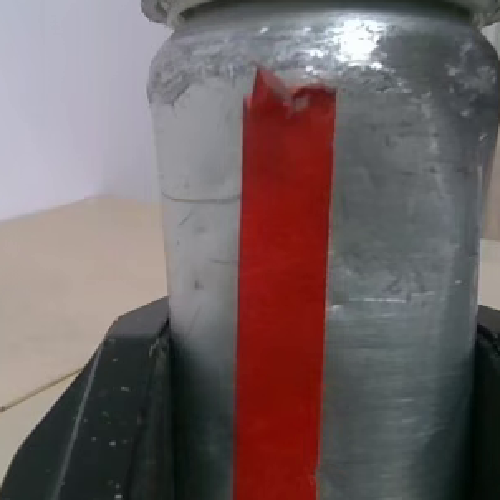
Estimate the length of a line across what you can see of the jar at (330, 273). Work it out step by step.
Real span: about 3.5 cm
Endpoints: (168, 273), (475, 273)
Span in pixels = 475 - 168 = 307 px
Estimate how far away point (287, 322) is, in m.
0.067
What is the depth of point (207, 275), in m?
0.072
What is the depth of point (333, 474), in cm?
7.1
